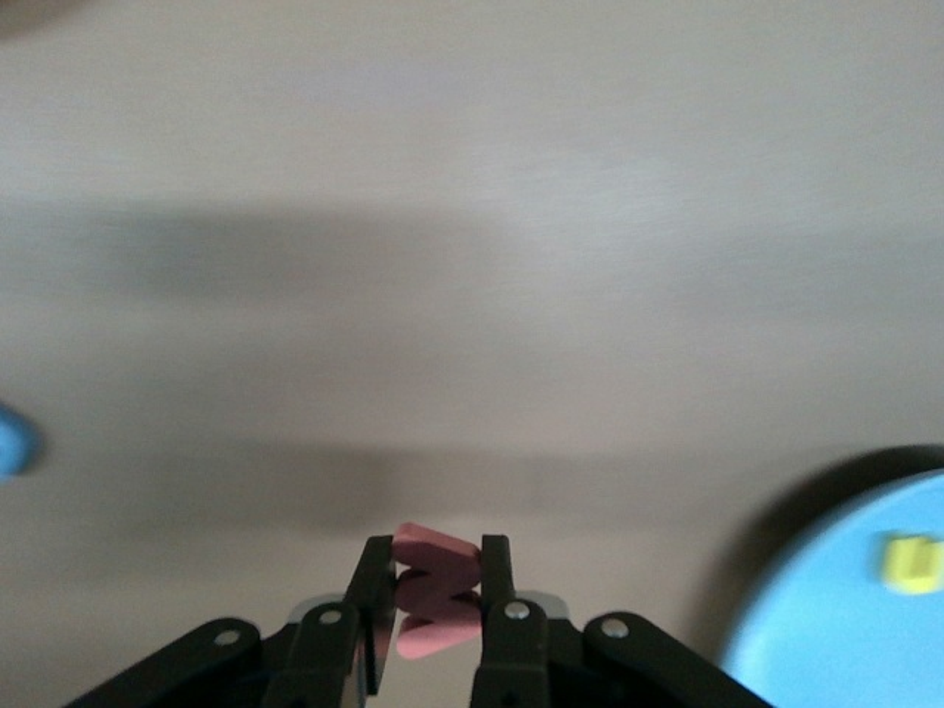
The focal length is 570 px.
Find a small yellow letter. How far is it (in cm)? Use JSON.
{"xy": [910, 561], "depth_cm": 22.8}
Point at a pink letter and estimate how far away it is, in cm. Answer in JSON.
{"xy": [435, 592], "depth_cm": 14.3}
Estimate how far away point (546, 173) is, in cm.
20.1
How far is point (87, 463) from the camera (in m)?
0.211
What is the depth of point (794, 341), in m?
0.221
